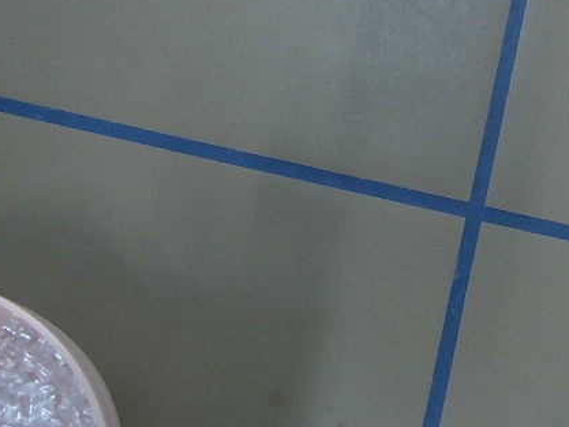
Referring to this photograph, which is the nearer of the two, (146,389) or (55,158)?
(146,389)

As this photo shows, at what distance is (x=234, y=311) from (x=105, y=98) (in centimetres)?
16.3

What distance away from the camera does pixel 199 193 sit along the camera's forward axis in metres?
0.409

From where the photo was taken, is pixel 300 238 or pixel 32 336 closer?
pixel 32 336

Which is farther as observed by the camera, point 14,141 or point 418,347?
point 14,141

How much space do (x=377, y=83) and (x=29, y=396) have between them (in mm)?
277

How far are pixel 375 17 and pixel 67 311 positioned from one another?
0.899 feet

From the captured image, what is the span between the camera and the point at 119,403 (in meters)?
0.394

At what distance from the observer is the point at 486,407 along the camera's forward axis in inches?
14.75

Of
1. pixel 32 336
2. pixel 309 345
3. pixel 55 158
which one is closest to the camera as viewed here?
pixel 32 336

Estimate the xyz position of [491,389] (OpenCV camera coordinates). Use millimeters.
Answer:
(126, 107, 376)

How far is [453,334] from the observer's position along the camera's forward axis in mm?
383

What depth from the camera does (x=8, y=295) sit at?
0.410m

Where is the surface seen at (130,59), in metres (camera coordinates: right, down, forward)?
(-0.101, -0.102, 0.426)

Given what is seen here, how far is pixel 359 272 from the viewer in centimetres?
39.3

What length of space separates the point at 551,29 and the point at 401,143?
128mm

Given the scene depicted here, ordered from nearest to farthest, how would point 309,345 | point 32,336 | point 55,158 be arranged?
1. point 32,336
2. point 309,345
3. point 55,158

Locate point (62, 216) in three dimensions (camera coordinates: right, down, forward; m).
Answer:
(-0.141, 0.002, 0.414)

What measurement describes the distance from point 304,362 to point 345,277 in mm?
57

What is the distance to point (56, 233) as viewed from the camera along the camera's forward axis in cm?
41.3

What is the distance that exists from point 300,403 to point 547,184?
0.678ft

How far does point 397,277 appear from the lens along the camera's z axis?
0.390 metres

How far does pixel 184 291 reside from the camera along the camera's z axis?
1.315 feet
